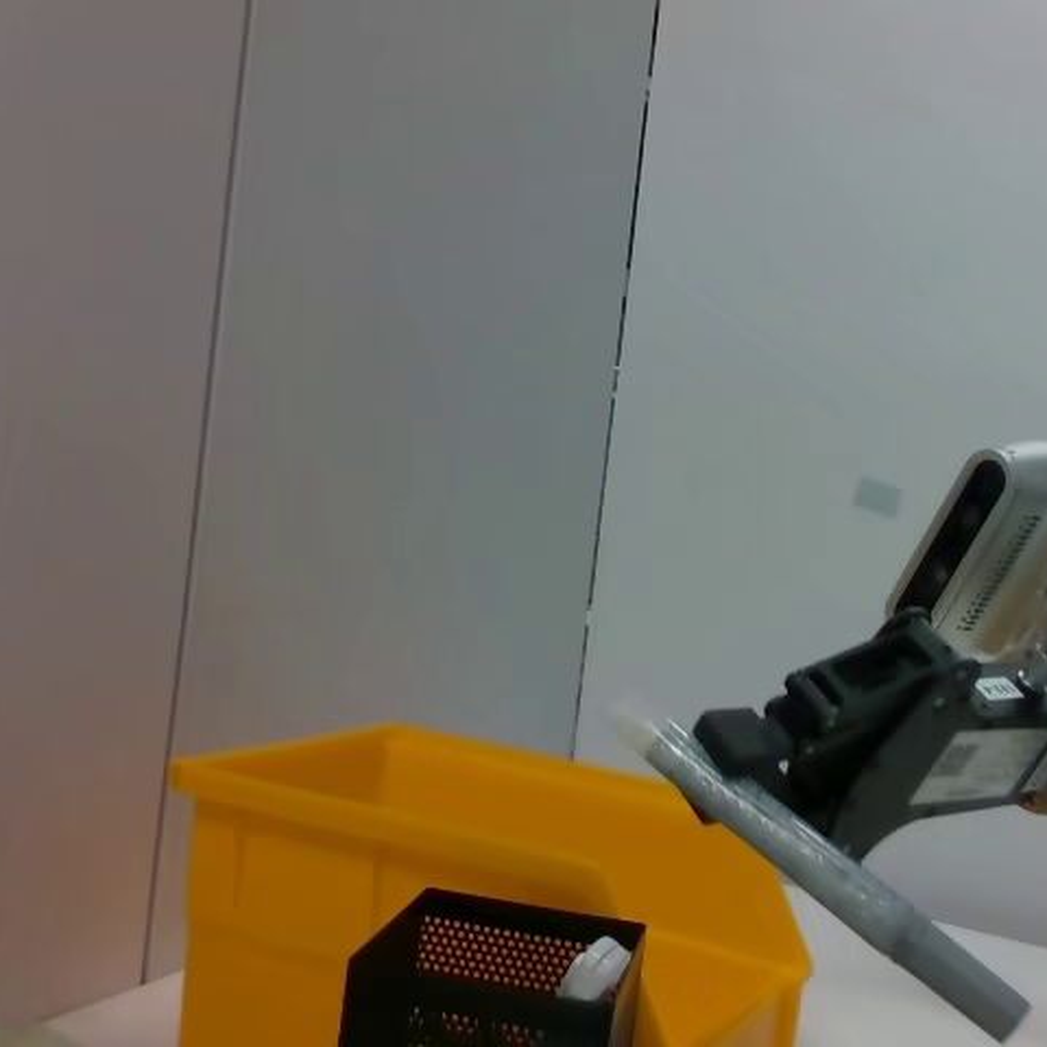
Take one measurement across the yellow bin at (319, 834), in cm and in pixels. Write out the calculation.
Physical span ≈ 22.8 cm
Edges: (190, 886), (779, 886)
Span in pixels = 779 - 190 = 589 px
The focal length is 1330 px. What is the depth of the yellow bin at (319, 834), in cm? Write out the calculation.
Distance = focal length * physical span / span in pixels = 1330 * 22.8 / 589 = 51.5 cm
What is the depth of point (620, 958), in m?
0.348
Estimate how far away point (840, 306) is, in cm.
91.5
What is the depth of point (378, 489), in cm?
71.8
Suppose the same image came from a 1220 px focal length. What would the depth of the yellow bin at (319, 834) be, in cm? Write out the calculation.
Distance = focal length * physical span / span in pixels = 1220 * 22.8 / 589 = 47.2 cm
